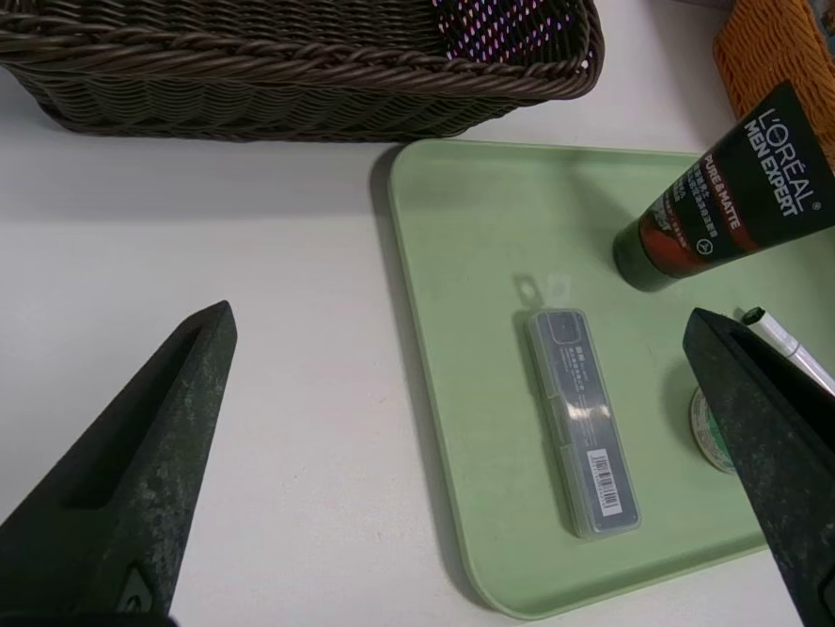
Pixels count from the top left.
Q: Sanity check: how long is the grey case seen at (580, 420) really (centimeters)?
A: ~12.5 cm
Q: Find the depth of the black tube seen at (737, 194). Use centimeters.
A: ~31.9 cm
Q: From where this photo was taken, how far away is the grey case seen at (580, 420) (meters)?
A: ~0.327 m
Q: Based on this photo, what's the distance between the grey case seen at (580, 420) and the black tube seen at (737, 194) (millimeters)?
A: ~145 mm
